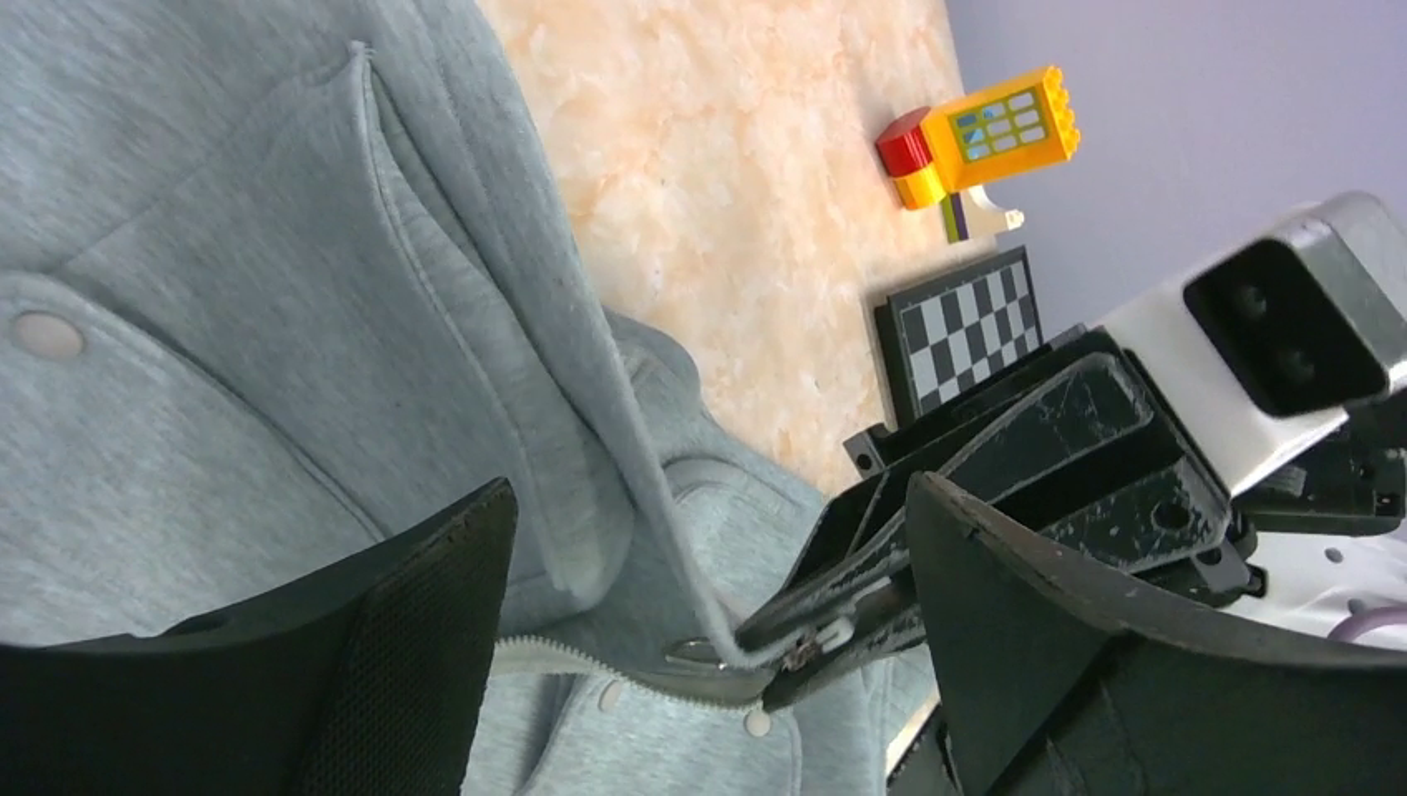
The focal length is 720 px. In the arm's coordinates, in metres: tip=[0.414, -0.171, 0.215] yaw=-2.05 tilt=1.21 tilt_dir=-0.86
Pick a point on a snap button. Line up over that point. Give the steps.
Snap button: pixel (45, 335)
Spot straight below the gripper: (381, 510)
Offset right in the image ≈ -0.104 m
Offset up in the image ≈ 0.047 m
Image right, in the arm's axes = (cos(yaw), sin(yaw)) = (cos(-2.05), sin(-2.05)) = (-0.461, -0.887)
Image up, in the arm's axes = (-sin(yaw), cos(yaw)) = (0.887, -0.461)
Move = offset right · image right + offset up · image up = -0.104 · (-0.461, -0.887) + 0.047 · (0.887, -0.461) = (0.090, 0.071) m
Goal = tip + move = (0.414, -0.171) + (0.090, 0.071) = (0.504, -0.100) m
Length of the move = √(0.090² + 0.071²) = 0.115 m
Lined up already (within 0.02 m)? 0.115 ≥ 0.02, so no
